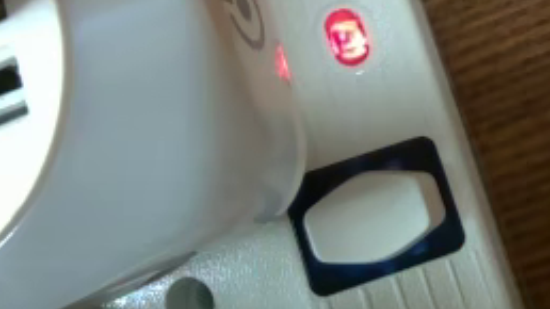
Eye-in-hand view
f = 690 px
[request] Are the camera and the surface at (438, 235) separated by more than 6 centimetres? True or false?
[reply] true
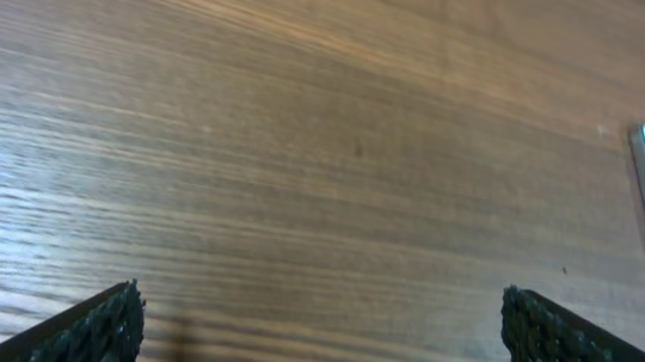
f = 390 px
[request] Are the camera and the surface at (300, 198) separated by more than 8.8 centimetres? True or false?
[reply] true
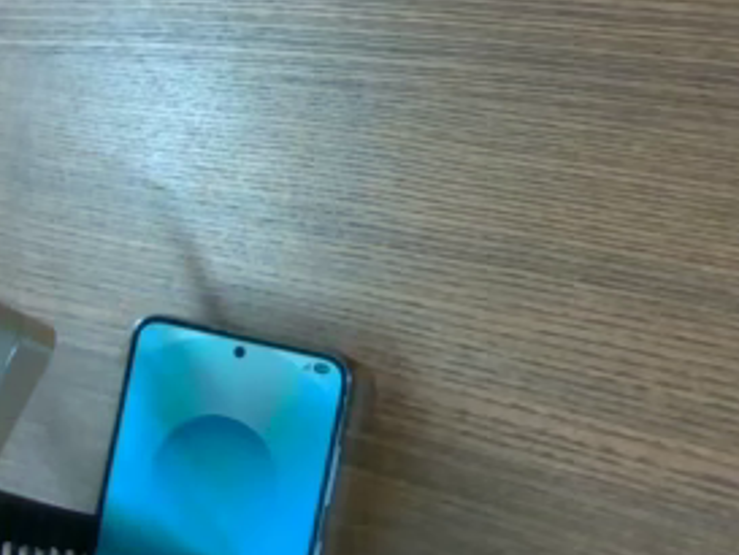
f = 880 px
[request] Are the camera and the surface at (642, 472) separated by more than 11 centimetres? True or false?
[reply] true
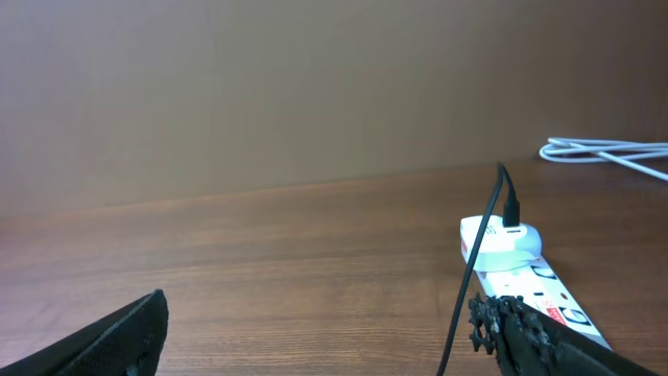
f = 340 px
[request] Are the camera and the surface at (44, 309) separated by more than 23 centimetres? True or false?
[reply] true
